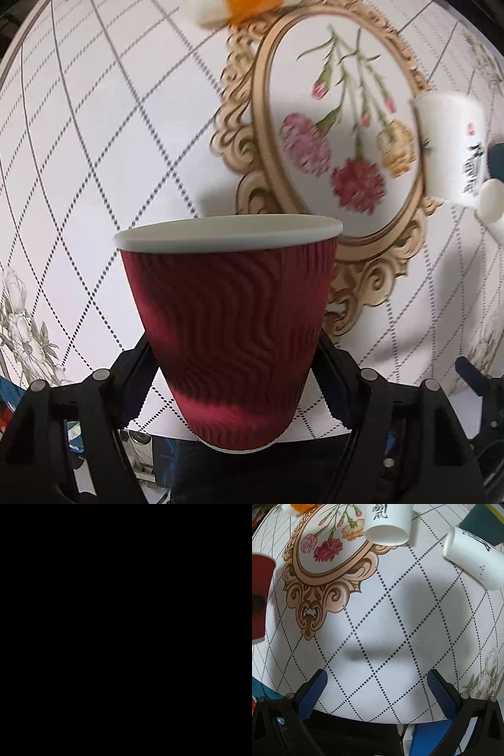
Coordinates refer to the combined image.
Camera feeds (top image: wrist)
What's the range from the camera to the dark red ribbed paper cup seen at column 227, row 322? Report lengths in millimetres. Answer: 62 millimetres
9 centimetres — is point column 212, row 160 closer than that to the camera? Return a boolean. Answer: false
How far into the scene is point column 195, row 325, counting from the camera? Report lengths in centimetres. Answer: 6.3 centimetres
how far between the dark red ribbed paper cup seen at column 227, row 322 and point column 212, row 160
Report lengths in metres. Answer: 0.135 metres
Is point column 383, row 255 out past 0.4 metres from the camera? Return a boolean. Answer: false
